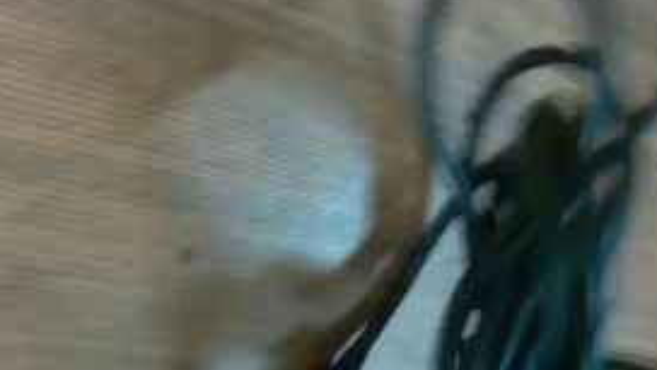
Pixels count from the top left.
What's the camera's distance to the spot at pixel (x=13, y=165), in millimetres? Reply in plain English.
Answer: The z-distance from the camera to the spot at pixel (x=13, y=165) is 187 millimetres.
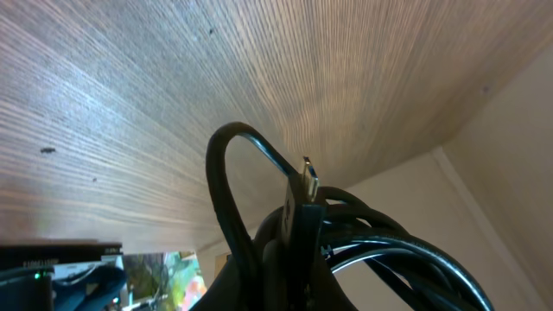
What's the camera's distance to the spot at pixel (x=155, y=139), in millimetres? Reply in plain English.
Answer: The z-distance from the camera to the spot at pixel (x=155, y=139) is 243 millimetres.
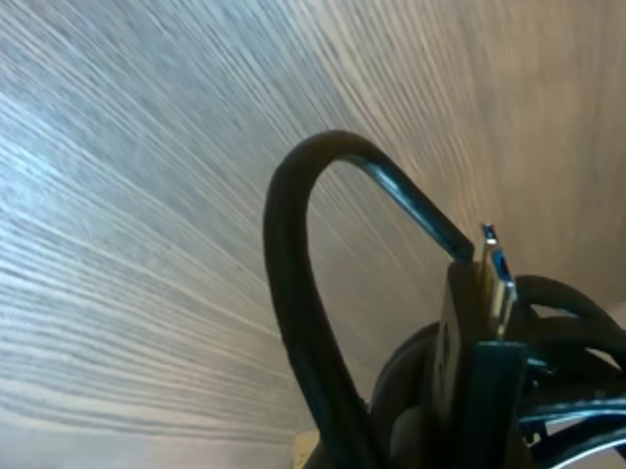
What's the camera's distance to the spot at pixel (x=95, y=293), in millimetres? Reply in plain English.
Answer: The z-distance from the camera to the spot at pixel (x=95, y=293) is 305 millimetres.
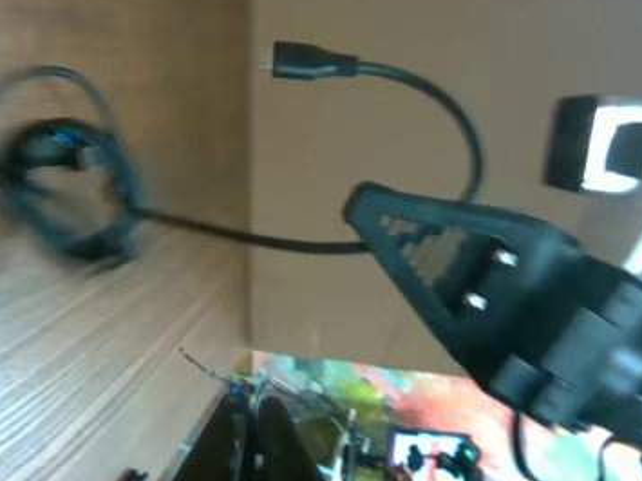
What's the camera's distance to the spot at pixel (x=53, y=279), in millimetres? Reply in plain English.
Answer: The z-distance from the camera to the spot at pixel (x=53, y=279) is 438 millimetres.
